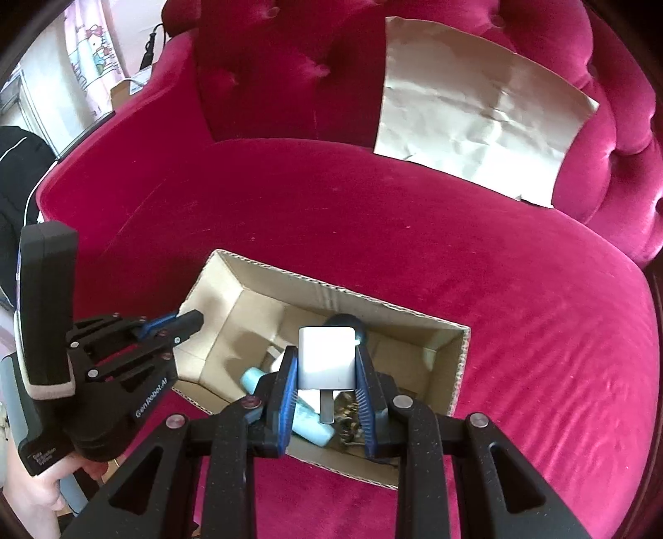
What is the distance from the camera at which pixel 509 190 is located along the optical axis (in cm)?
29.2

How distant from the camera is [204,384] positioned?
0.670ft

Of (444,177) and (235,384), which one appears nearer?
(235,384)

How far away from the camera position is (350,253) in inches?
10.42

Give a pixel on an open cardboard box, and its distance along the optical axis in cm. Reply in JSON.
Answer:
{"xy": [456, 364], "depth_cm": 14.7}

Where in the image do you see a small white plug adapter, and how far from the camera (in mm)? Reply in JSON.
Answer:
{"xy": [327, 356], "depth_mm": 111}

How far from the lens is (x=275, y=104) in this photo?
37.3 centimetres

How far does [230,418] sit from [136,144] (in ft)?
1.692

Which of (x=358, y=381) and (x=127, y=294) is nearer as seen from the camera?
(x=358, y=381)

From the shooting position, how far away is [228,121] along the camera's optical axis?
0.429 metres

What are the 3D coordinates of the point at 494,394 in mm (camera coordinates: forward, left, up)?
(181, -154, -98)

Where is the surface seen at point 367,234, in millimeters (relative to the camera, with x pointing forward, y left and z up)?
(275, -45, 59)

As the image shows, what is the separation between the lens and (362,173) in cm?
32.9

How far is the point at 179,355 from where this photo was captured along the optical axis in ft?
0.606

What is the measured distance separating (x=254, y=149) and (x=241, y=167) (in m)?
0.062

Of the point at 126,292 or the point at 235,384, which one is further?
the point at 126,292

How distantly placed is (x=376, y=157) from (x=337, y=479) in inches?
15.85

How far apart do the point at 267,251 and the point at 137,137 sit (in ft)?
1.245

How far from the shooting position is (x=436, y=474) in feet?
0.148
